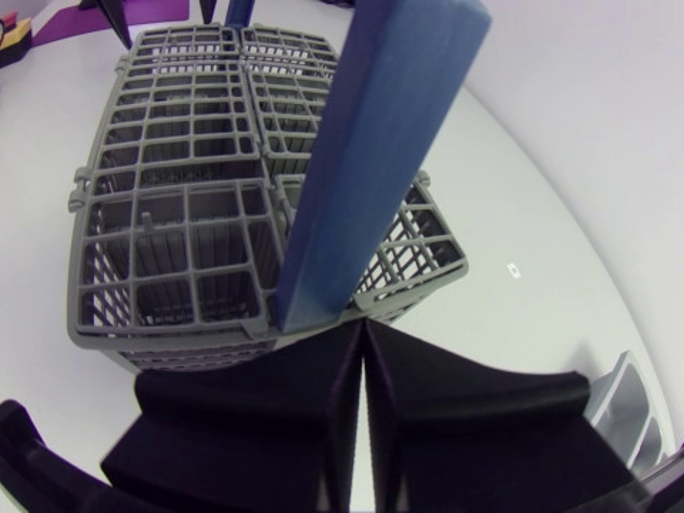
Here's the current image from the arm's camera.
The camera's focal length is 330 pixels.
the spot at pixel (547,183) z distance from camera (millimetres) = 490
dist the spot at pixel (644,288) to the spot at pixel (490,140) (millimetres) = 381
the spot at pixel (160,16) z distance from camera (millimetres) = 407
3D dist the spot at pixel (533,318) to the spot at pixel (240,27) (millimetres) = 379
